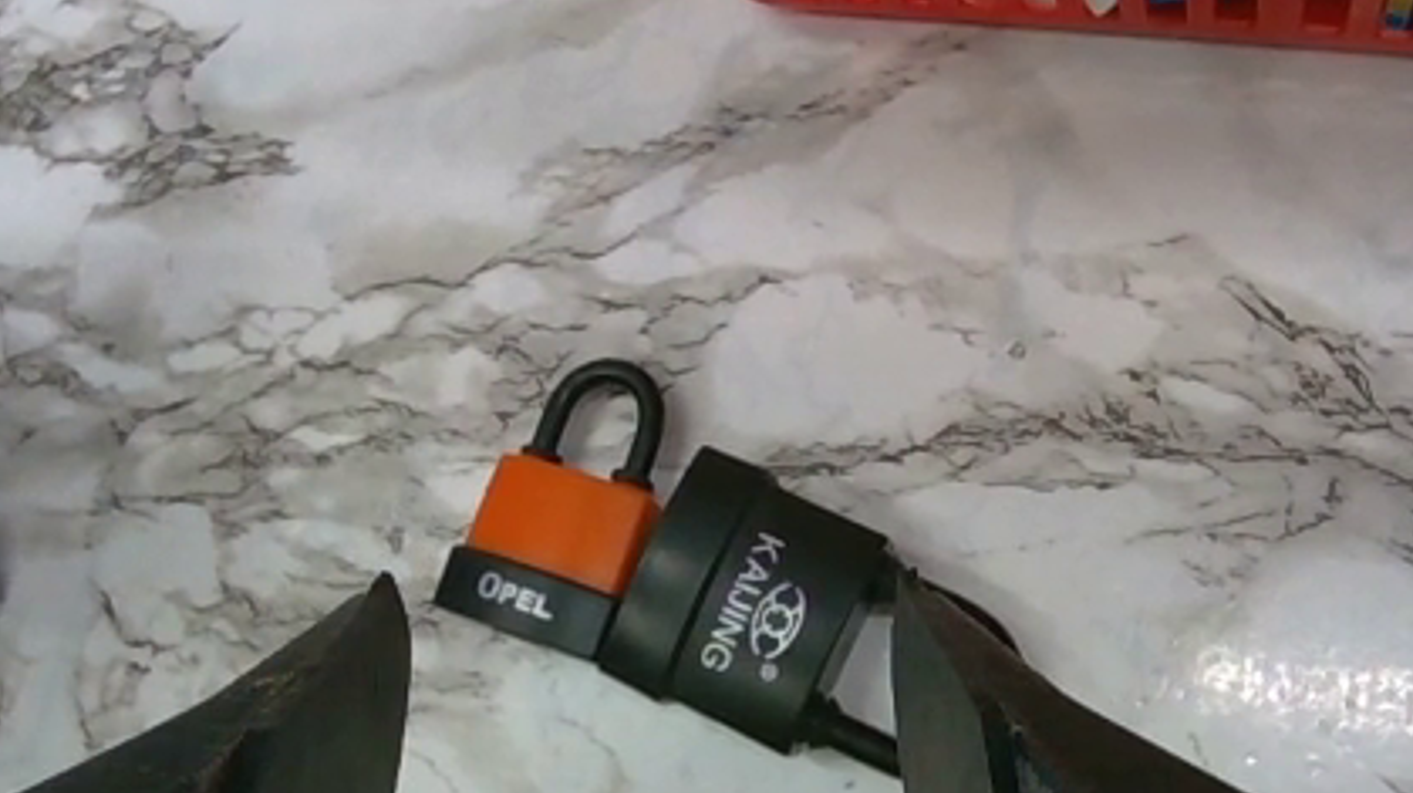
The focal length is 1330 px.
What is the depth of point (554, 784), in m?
0.318
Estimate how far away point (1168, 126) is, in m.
0.310
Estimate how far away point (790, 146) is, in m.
0.338
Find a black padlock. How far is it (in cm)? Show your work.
Pixel: (746, 602)
Endpoints: (739, 727), (835, 515)
Size in pixels = sqrt((835 - 739)**2 + (727 - 515)**2) = 233 px
Real size ~ 5.0 cm
Depth = focal length * real size / size in pixels = 1330 * 5.0 / 233 = 28.5 cm
